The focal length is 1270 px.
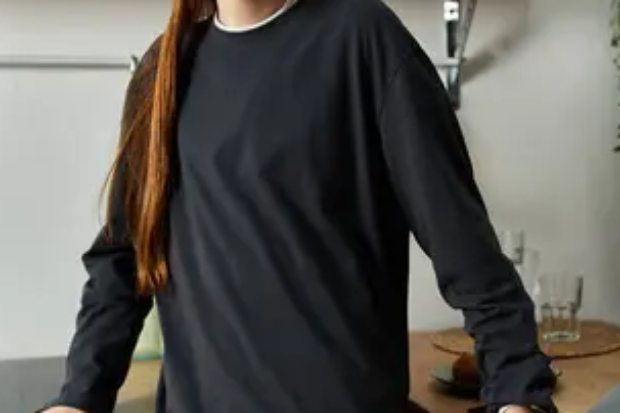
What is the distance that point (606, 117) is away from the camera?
7.94 ft

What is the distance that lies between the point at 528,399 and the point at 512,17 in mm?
1193

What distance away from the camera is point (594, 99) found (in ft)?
7.92

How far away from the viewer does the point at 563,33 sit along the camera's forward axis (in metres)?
2.40

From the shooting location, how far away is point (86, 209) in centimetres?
224

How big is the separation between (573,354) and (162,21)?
912 millimetres

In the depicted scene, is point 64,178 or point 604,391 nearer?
point 604,391

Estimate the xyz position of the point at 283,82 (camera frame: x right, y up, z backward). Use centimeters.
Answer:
(-3, 14, -139)

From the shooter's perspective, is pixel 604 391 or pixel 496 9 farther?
pixel 496 9

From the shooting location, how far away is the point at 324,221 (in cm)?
138

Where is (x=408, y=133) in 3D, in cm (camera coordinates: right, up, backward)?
(11, 8, -135)

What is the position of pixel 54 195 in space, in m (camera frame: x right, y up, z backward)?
(-0.44, 0.02, -2.22)

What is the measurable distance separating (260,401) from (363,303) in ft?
0.50

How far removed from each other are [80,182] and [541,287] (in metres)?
0.82

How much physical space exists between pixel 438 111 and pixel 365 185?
12 centimetres

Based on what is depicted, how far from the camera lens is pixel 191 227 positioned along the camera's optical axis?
144 centimetres

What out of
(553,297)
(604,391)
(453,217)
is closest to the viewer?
(453,217)

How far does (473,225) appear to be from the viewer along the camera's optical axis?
1.34 m

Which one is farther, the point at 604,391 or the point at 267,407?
the point at 604,391

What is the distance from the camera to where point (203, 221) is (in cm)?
143

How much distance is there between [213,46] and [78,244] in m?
0.87

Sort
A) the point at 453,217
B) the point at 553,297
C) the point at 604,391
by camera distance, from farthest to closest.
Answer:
the point at 553,297, the point at 604,391, the point at 453,217

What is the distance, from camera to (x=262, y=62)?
140 centimetres
